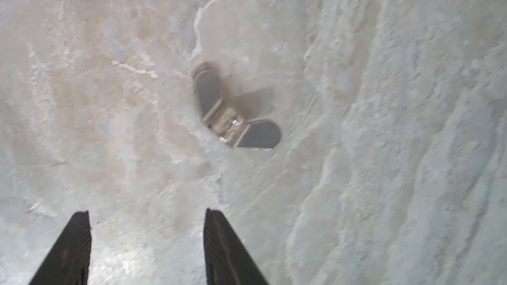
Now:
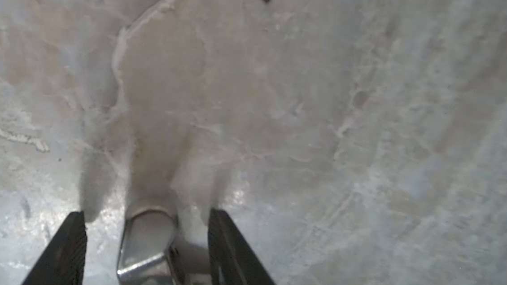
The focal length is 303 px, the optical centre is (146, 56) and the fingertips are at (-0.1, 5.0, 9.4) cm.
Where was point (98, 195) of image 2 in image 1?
[184, 105]
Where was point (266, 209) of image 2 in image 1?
[274, 105]
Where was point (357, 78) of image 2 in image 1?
[309, 28]
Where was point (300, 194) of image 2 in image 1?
[290, 94]
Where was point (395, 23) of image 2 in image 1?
[321, 1]
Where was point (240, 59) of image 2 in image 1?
[255, 21]
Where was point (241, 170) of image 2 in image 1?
[260, 82]
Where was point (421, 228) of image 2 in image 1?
[352, 110]
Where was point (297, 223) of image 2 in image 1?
[291, 113]
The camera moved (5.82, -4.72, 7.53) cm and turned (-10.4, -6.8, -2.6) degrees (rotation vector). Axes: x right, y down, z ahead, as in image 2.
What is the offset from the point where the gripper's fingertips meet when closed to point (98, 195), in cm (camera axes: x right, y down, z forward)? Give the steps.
Same point in image 1: (184, 105)
Lens distortion: small
Without the rotation = (184, 105) rotated by (10.4, 6.8, 2.6) degrees = (220, 52)
Parallax in y = 52 - 195 = -143 px
Pixels from centre = 52 - 56 = -4 px
Depth = (focal length · move down - pixels from centre · move ahead) / parallax = (303 · (-4.72) - (-4) · 7.53) / (-143) = (-1430.16 - (-30.12)) / (-143) = -1400.04 / (-143) = 9.8 cm
Right of the camera ≈ -1.6 cm
Down from the camera ≈ 4.2 cm
From the fingertips = (right, down, depth) - fingertips = (-1.6, 4.2, 9.8) - (-0.1, 5.0, 9.4) = (-1.5, -0.8, 0.4) cm
Between the fingers? maybe
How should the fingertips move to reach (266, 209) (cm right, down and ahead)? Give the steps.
Same point in image 1: (274, 105)
Lens distortion: small
Without the rotation = (274, 105) rotated by (10.4, 6.8, 2.6) degrees = (315, 58)
Parallax in y = 58 - 209 = -151 px
Pixels from centre = 58 - 56 = 2 px
Depth = (focal length · move down - pixels from centre · move ahead) / parallax = (303 · (-4.72) - 2 · 7.53) / (-151) = (-1430.16 - 15.06) / (-151) = -1445.22 / (-151) = 9.6 cm
Right of the camera ≈ 3.8 cm
Down from the camera ≈ 4.5 cm
From the fingertips = (right, down, depth) - fingertips = (3.8, 4.5, 9.6) - (-0.1, 5.0, 9.4) = (3.9, -0.5, 0.2) cm
Between the fingers? maybe
